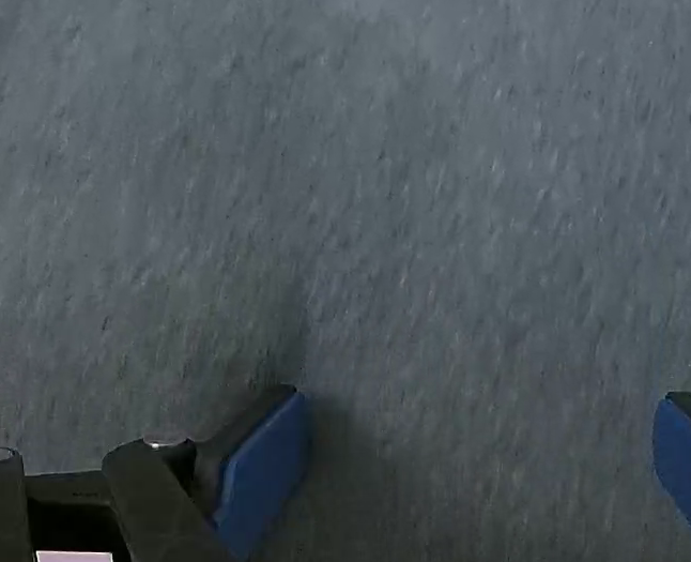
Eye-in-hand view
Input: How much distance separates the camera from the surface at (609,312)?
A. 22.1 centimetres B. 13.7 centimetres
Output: B.
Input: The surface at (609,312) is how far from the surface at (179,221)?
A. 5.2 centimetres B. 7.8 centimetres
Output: B.
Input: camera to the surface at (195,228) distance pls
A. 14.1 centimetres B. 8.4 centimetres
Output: A.
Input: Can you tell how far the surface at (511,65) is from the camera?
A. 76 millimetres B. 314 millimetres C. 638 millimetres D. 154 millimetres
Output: D.
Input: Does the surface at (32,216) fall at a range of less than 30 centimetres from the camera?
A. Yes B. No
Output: A.
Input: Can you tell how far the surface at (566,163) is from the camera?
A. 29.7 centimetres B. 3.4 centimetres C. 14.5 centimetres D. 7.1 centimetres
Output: C.
